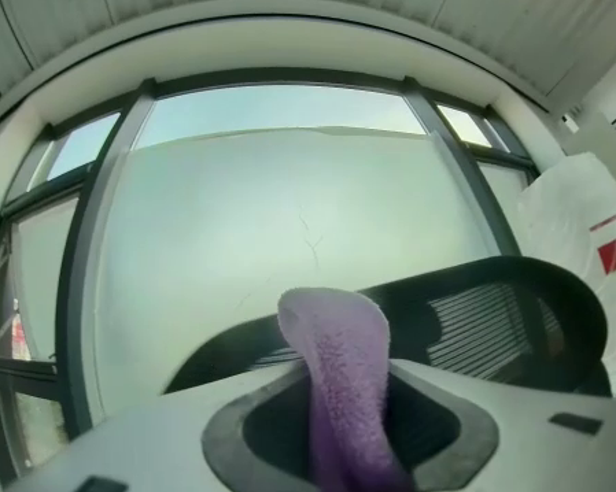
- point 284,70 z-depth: 1077 mm.
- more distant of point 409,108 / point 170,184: Point 409,108.
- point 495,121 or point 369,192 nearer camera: Point 369,192.
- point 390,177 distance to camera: 838 mm.
